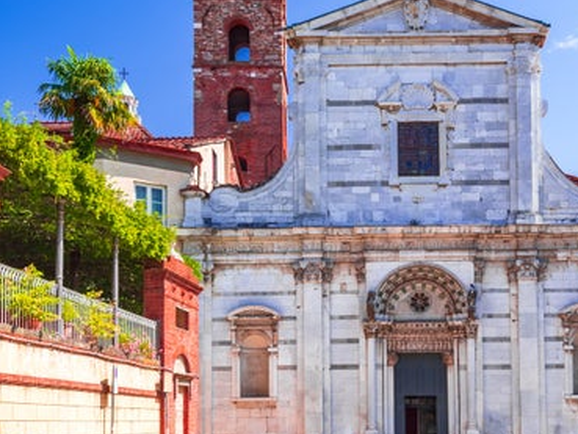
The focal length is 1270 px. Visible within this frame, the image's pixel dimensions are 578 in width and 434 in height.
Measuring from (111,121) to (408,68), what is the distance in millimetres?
10585

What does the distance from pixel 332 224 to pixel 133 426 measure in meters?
15.4

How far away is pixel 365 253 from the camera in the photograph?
40.5 metres

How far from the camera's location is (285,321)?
4077 centimetres

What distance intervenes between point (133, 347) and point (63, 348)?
4.78 metres

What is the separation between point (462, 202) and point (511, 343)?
482cm

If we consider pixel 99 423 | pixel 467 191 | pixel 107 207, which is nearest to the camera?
pixel 99 423

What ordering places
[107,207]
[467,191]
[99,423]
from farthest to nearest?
[467,191]
[107,207]
[99,423]

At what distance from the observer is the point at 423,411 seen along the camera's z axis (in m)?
41.1

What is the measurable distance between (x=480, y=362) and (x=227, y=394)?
318 inches

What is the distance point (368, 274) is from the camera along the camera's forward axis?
40.5 m

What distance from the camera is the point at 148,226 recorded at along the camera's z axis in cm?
3587

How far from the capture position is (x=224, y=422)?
40.4m

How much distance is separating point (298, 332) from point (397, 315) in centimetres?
323

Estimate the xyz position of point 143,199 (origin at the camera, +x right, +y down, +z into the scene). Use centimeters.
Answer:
(-487, -58, 4305)

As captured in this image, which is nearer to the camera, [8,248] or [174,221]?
[8,248]

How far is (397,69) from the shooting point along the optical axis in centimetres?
4169

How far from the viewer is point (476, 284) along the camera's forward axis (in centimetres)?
4021

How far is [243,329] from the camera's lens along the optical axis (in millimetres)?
40938

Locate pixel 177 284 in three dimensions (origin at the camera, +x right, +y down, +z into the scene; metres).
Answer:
(-2.63, 1.60, 30.42)

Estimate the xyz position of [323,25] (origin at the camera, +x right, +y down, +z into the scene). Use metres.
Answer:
(1.14, -6.30, 41.83)

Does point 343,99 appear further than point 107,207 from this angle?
Yes

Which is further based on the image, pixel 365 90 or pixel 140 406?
pixel 365 90
